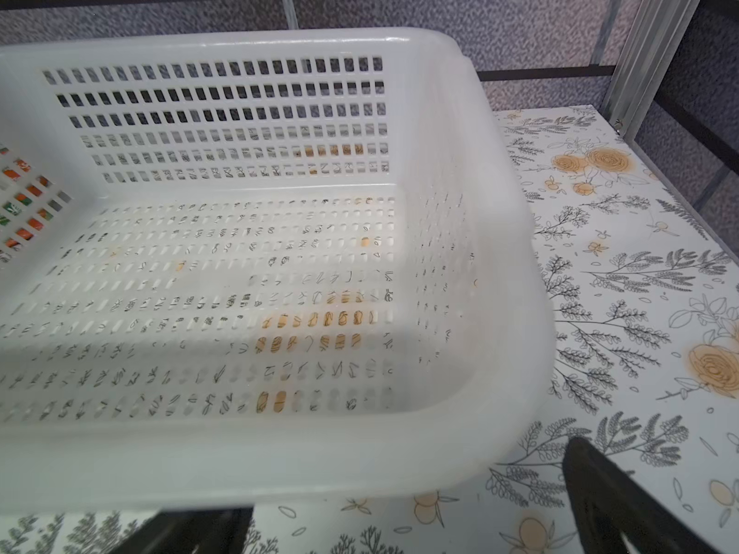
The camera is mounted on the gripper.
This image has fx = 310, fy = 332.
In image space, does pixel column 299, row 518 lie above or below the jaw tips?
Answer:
below
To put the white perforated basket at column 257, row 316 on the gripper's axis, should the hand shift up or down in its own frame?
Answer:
down
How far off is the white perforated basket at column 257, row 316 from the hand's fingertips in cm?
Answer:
14.8
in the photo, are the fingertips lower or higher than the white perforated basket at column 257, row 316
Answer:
lower
